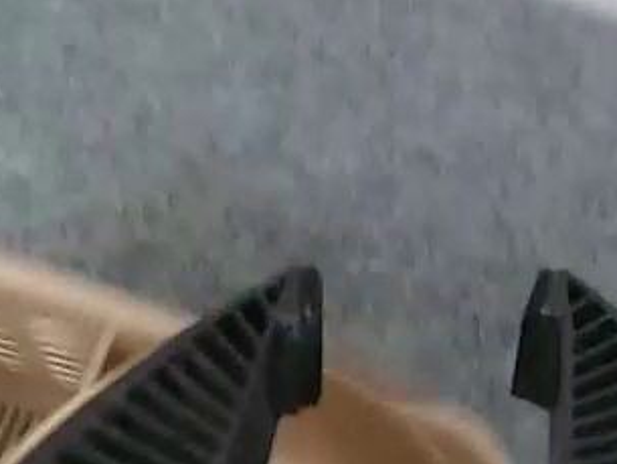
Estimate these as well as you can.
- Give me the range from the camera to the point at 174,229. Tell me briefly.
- Roughly 12.7 inches.
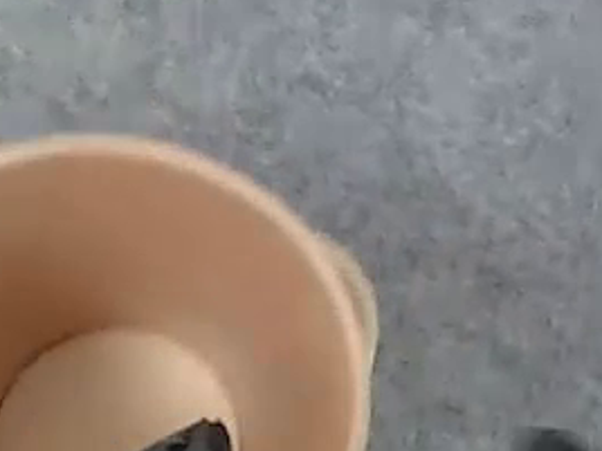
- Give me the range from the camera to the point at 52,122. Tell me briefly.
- Roughly 13.5 inches.
